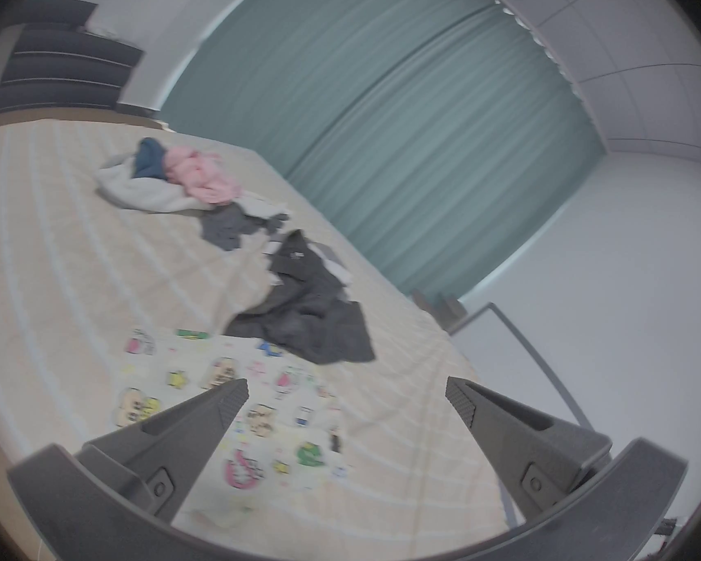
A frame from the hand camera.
[request] Which one's further back, the spot at pixel <330, 321> or the spot at pixel <324, 227>?
[reply] the spot at pixel <324, 227>
[request] How far is the spot at pixel <260, 148> from me, looking through this camera? Measure in meters.
[reply] 1.4 m
[request] Estimate depth: the spot at pixel <282, 125>. Measure in meters.
[reply] 1.3 m
[request] Am I right that the spot at pixel <311, 249> is closer to the camera than the spot at pixel <438, 241>, or not?
[reply] yes
[request] From the camera, how far is the spot at pixel <323, 104>? Measure in meters.
[reply] 1.2 m
[request] Using depth, how far is the spot at pixel <311, 249> from the spot at pixel <323, 104>? Measure in meters.
[reply] 1.3 m
